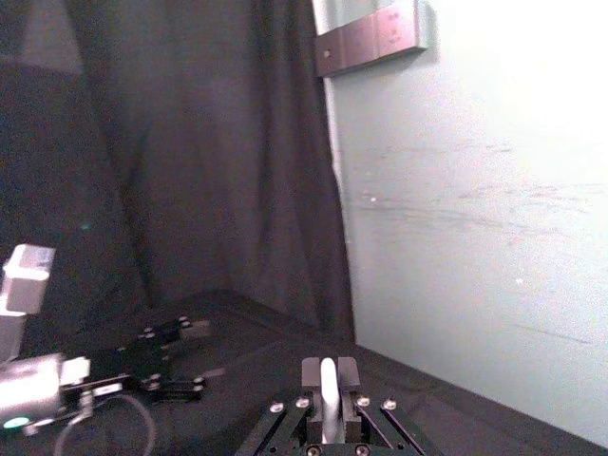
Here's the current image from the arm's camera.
Input: From where this photo was taken, how far away is the point at column 326, row 46 in meters?
Output: 0.829
Input: The point at column 147, row 256 is less than 1 metre from camera, true?
Output: yep
Input: Is the point at column 577, row 141 nearer the camera than the point at column 434, row 368, or is it the reverse?
Output: point at column 577, row 141
Input: Checking: how far is the point at column 197, row 282 from the point at column 285, row 277 in meters?
Output: 0.219
Input: Estimate the camera's range to the point at column 197, row 282. [meters]
Output: 0.892
Input: What distance is the point at column 248, row 107 from the camera at in meters?
Output: 0.847
Input: How far into the scene is the point at column 285, row 277, counting from the camera in meters?
Output: 0.963
